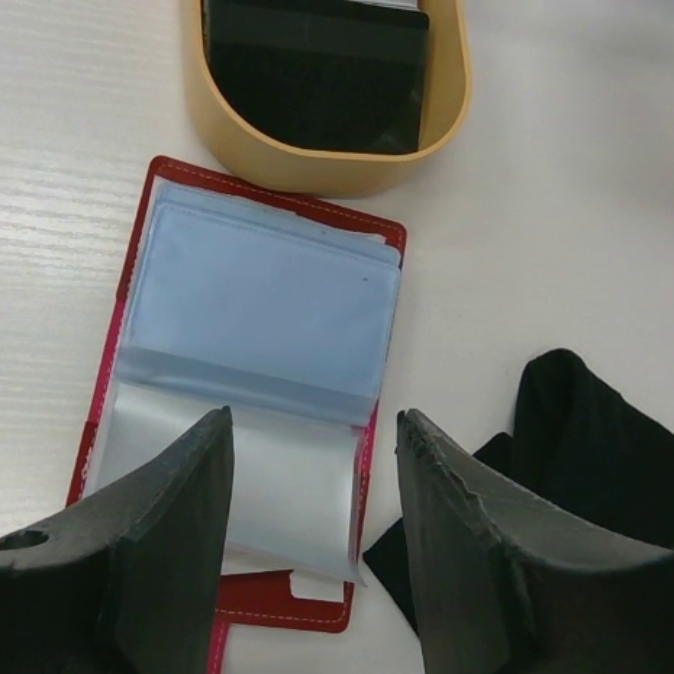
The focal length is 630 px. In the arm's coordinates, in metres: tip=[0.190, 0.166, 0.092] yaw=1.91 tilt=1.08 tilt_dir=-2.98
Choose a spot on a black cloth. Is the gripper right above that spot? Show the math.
Black cloth: at (590, 455)
Spot straight below the gripper: (239, 432)
Error right in the picture ~ 0.137 m
Error up in the picture ~ -0.008 m
Picture right, in the arm's axes = (cos(yaw), sin(yaw)) = (cos(1.91), sin(1.91)) = (-0.333, 0.943)
Picture up, in the arm's axes = (-sin(yaw), cos(yaw)) = (-0.943, -0.333)
Move = error right * picture right + error up * picture up = 0.137 * (-0.333, 0.943) + (-0.008) * (-0.943, -0.333) = (-0.038, 0.132) m
Goal = tip + move = (0.190, 0.166) + (-0.038, 0.132) = (0.152, 0.298) m
Distance to move = sqrt((-0.038)**2 + 0.132**2) = 0.137 m
Lined up (within 0.02 m)? 0.137 >= 0.02, so no
